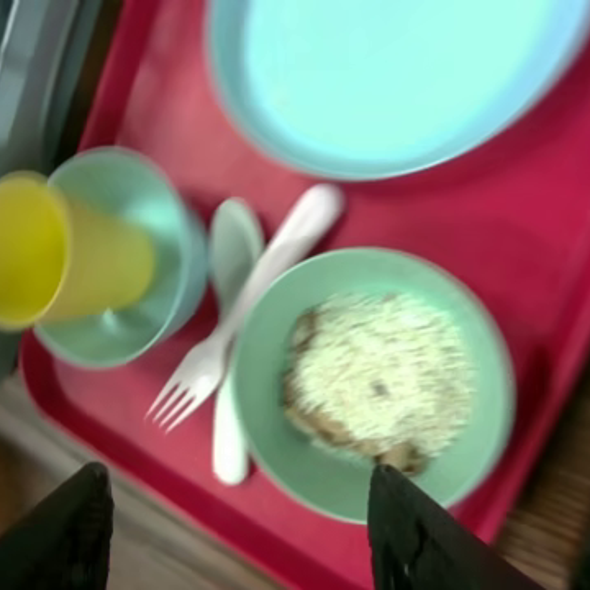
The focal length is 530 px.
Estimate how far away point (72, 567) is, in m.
0.076
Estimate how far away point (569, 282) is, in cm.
23.5
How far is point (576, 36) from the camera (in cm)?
21.5
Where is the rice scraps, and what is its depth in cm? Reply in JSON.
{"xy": [385, 377], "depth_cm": 25.5}
